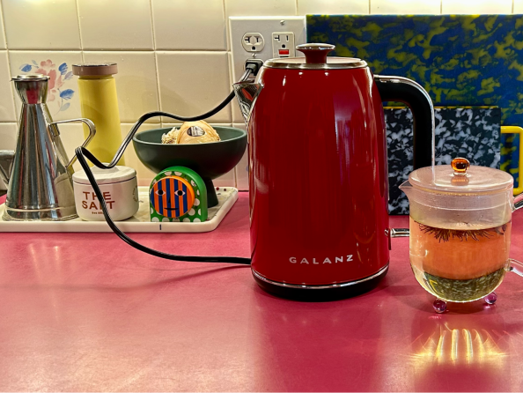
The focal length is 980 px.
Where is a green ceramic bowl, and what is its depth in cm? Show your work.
Location: (193, 154)
Edge pixels: (135, 151), (241, 157)
Apparent span = √((241 - 135)² + (157 - 151)²) = 106 px
Actual span ≈ 13.2 cm
Depth = focal length · actual span / apparent span = 980 · 13.2 / 106 = 122.0 cm
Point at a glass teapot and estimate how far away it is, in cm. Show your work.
Location: (469, 230)
Edge pixels: (430, 166), (496, 299)
Apparent span = √((496 - 430)² + (299 - 166)²) = 148 px
Actual span ≈ 14.1 cm
Depth = focal length · actual span / apparent span = 980 · 14.1 / 148 = 93.4 cm
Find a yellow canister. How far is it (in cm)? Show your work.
Location: (100, 107)
Edge pixels: (92, 63), (109, 161)
Apparent span = √((109 - 92)² + (161 - 63)²) = 99 px
Actual span ≈ 13.3 cm
Depth = focal length · actual span / apparent span = 980 · 13.3 / 99 = 131.7 cm
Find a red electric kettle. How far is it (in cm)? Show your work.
Location: (324, 171)
Edge pixels: (313, 298), (333, 46)
Apparent span = √((333 - 313)² + (298 - 46)²) = 253 px
Actual span ≈ 24.7 cm
Depth = focal length · actual span / apparent span = 980 · 24.7 / 253 = 95.7 cm
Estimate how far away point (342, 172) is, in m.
0.946
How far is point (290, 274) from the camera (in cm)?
97.4
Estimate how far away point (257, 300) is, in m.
1.000
